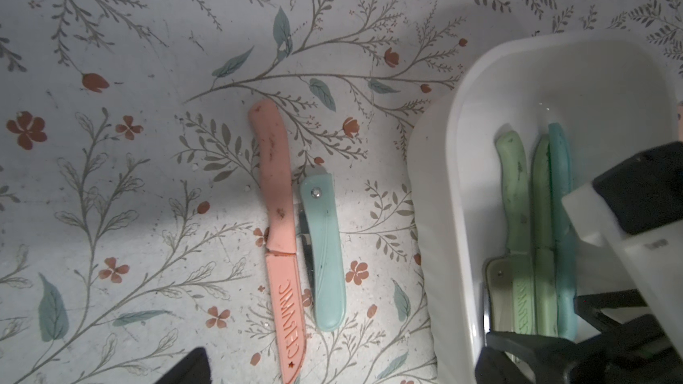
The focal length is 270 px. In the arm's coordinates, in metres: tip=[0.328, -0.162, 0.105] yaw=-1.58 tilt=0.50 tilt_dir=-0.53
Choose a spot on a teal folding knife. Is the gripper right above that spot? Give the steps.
Teal folding knife: at (325, 258)
Going straight down, the gripper lands at: (307, 284)
Gap right in the picture ≈ 0.011 m
Gap up in the picture ≈ 0.016 m
Picture right, in the arm's axes = (cos(yaw), sin(yaw)) = (cos(-1.58), sin(-1.58)) = (-0.009, -1.000)
Picture up, in the arm's axes = (-sin(yaw), cos(yaw)) = (1.000, -0.009)
Move = gap right × picture right + gap up × picture up = 0.011 × (-0.009, -1.000) + 0.016 × (1.000, -0.009) = (0.016, -0.011) m
Target = tip + move = (0.328, -0.162) + (0.016, -0.011) = (0.344, -0.173) m
Length of the move = √(0.016² + (-0.011)²) = 0.019 m
Lined up (within 0.02 m)? 0.019 < 0.02, so yes
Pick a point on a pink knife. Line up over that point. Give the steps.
Pink knife: at (277, 225)
Going straight down, the gripper lands at: (307, 284)
Gap right in the picture ≈ -0.018 m
Gap up in the picture ≈ 0.037 m
Picture right, in the arm's axes = (cos(yaw), sin(yaw)) = (cos(-1.58), sin(-1.58)) = (-0.009, -1.000)
Picture up, in the arm's axes = (-sin(yaw), cos(yaw)) = (1.000, -0.009)
Move = gap right × picture right + gap up × picture up = -0.018 × (-0.009, -1.000) + 0.037 × (1.000, -0.009) = (0.037, 0.018) m
Target = tip + move = (0.328, -0.162) + (0.037, 0.018) = (0.365, -0.144) m
Length of the move = √(0.037² + 0.018²) = 0.041 m
Already lined up (within 0.02 m)? 0.041 ≥ 0.02, so no
